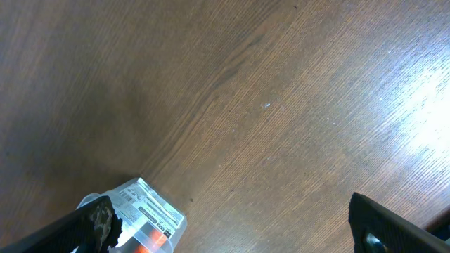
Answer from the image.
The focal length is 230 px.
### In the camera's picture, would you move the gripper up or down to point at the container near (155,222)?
down

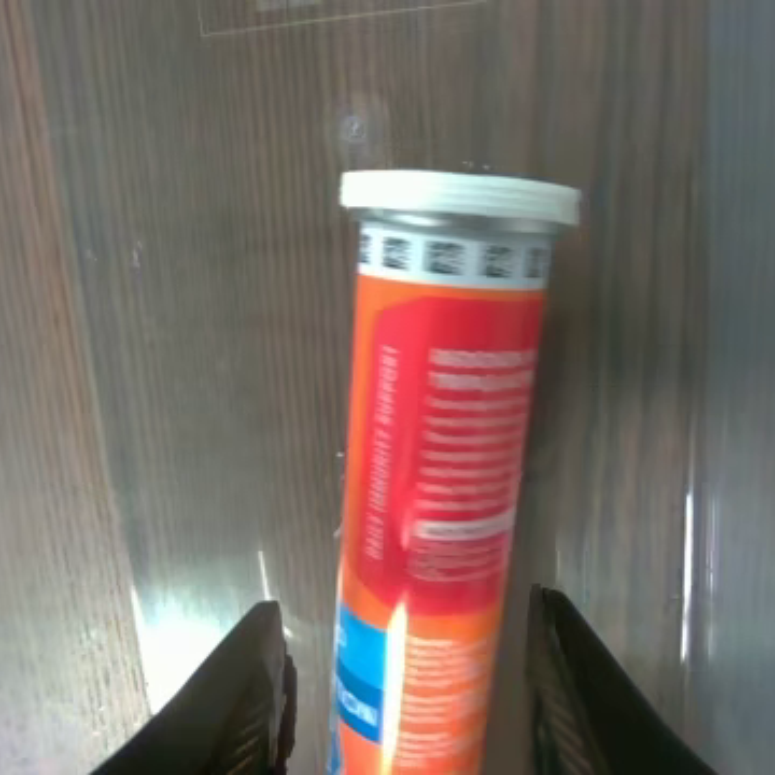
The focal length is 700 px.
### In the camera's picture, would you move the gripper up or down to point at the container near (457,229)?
up

